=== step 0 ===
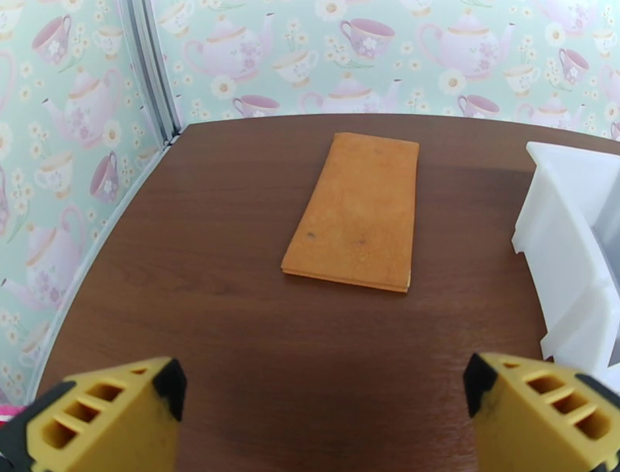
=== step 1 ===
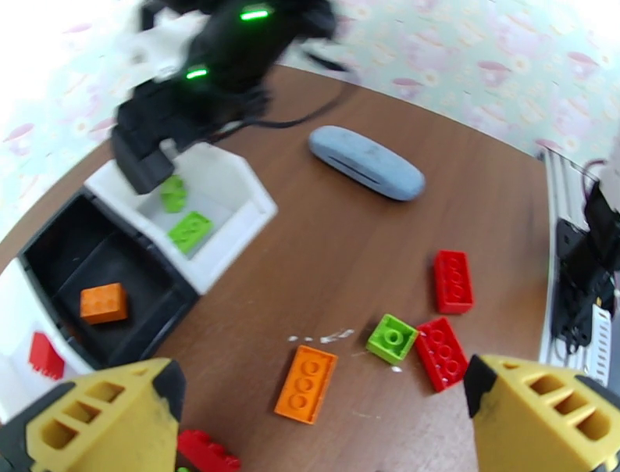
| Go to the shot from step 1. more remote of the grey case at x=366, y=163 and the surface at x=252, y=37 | The grey case at x=366, y=163. |
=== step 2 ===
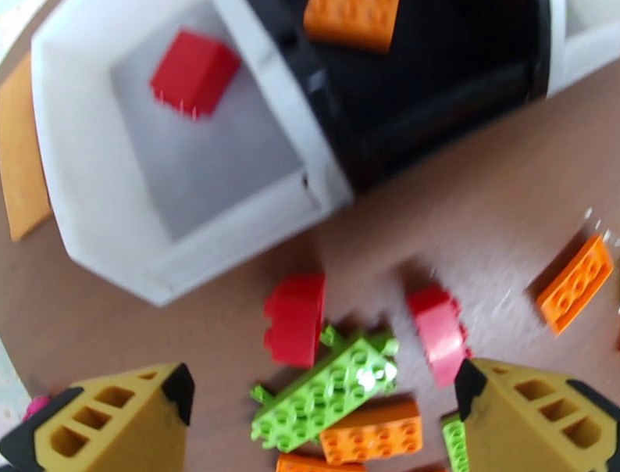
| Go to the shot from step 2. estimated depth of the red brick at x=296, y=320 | 5.4 in. |
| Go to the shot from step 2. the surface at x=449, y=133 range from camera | 5.2 in. |
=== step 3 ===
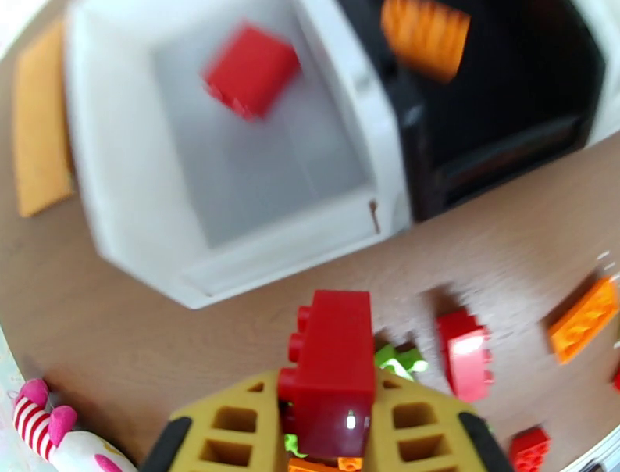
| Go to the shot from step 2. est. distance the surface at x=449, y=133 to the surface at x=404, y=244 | 2.6 in. |
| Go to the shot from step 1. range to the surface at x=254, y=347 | 11.0 in. |
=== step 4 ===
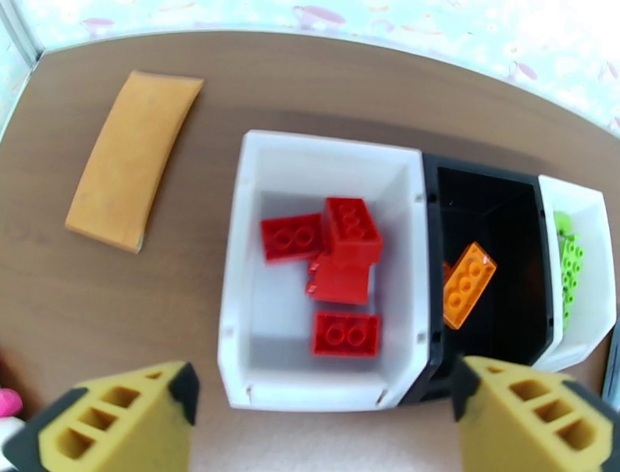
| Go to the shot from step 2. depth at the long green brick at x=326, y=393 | 6.7 in. |
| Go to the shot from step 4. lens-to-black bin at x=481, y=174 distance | 8.5 in. |
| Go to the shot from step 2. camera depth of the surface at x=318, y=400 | 6.9 in. |
